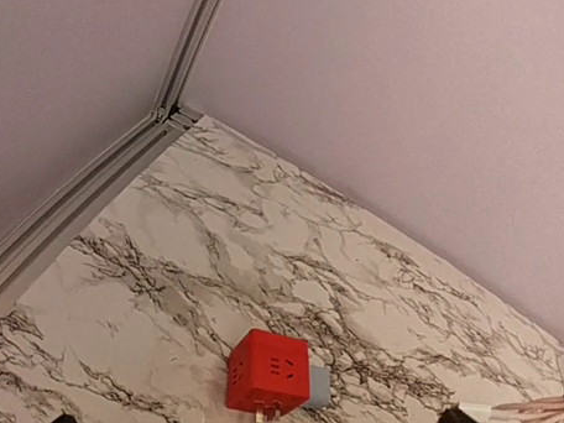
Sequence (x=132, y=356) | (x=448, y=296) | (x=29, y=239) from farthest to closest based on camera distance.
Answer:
(x=448, y=296) > (x=29, y=239) > (x=132, y=356)

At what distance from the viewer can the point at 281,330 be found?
0.45 metres

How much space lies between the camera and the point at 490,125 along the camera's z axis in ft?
1.94

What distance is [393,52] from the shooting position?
57.3cm

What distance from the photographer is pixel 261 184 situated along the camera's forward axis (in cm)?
61.9

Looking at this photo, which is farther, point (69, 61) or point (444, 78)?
point (444, 78)

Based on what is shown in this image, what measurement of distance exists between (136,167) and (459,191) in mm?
511

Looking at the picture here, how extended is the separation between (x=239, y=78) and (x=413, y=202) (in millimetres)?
358

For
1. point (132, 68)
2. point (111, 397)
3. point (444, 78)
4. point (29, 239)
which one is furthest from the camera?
point (444, 78)

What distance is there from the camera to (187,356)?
1.231 ft

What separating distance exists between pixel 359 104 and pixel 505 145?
246mm

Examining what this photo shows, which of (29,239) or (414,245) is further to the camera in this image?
(414,245)

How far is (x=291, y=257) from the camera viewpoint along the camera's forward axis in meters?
0.54

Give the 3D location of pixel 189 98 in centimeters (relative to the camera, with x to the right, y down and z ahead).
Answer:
(-15.7, -19.6, 69.2)

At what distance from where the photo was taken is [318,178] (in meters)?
0.72

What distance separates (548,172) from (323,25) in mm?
435

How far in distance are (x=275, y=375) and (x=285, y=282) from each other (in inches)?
6.91

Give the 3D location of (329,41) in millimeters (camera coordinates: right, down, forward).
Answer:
(73, -253, 587)

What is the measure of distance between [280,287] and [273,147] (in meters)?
0.29

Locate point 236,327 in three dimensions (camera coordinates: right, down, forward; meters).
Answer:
(-0.047, 0.121, 0.427)

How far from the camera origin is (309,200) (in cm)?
65.0

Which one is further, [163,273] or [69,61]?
[163,273]

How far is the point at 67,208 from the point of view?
0.45 m
